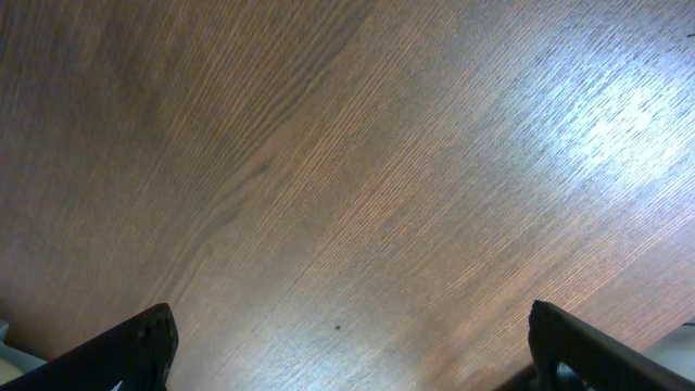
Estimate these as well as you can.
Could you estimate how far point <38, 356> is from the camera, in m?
0.356 meters.
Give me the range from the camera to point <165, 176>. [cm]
27.1 centimeters.
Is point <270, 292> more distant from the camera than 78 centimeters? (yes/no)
No.
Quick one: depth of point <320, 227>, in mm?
284 millimeters.
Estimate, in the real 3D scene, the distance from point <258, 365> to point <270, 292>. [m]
0.094 meters.
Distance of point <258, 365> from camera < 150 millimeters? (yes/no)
No.
